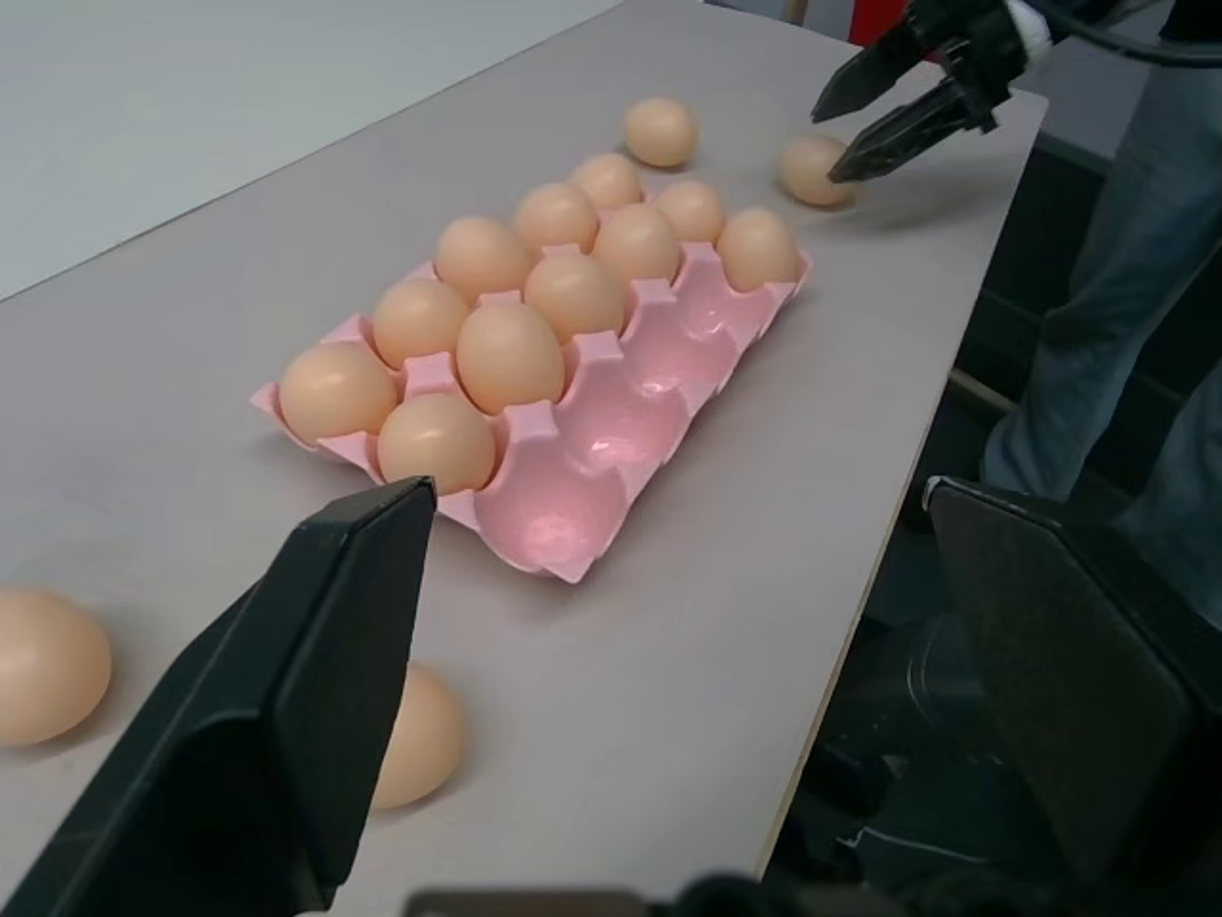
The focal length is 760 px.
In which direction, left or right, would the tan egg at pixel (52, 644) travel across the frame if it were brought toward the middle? right
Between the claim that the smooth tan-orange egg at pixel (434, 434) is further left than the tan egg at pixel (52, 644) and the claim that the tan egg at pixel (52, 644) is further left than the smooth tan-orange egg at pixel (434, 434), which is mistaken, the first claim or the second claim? the first claim
